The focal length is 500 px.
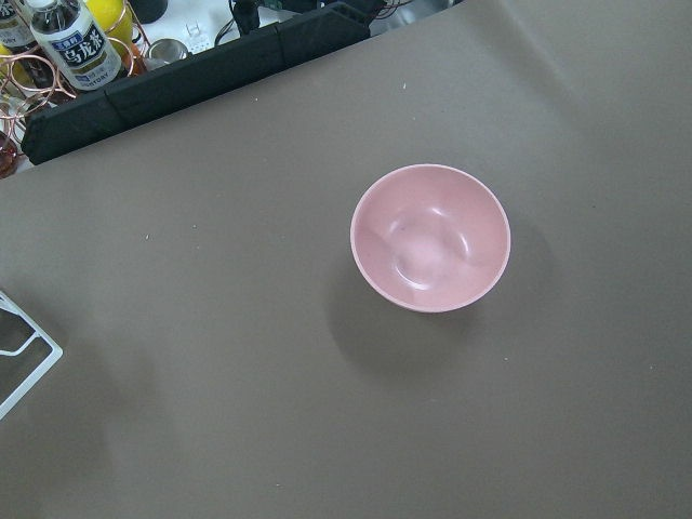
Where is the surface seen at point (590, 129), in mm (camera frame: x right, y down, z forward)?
(253, -138, 521)

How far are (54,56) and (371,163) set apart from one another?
33.6 cm

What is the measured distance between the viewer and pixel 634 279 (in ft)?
1.515

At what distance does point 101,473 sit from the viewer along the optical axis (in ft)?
1.365

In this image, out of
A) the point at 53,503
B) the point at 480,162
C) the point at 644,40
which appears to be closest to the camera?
the point at 53,503

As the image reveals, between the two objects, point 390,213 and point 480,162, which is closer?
point 390,213

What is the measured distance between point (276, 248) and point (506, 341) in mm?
228

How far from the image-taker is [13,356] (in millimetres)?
450

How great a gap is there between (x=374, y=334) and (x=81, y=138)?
36.8 cm

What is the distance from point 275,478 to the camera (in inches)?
16.16

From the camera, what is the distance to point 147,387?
0.440 m

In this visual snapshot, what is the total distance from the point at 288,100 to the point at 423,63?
15.5 cm

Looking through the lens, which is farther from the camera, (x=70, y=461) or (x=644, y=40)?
(x=644, y=40)

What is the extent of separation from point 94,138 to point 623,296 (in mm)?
549

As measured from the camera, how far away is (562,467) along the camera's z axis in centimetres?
40.7

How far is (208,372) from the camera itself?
1.453ft

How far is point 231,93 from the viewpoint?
551 mm

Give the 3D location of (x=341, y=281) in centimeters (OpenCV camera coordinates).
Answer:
(-0.5, 1.8, 47.0)

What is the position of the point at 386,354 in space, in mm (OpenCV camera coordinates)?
(35, 81, 444)

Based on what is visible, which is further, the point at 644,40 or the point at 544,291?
the point at 644,40

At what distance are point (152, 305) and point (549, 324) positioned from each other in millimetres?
362

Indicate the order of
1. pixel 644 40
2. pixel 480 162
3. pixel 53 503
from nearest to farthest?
pixel 53 503 → pixel 480 162 → pixel 644 40

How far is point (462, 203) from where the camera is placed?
0.460m
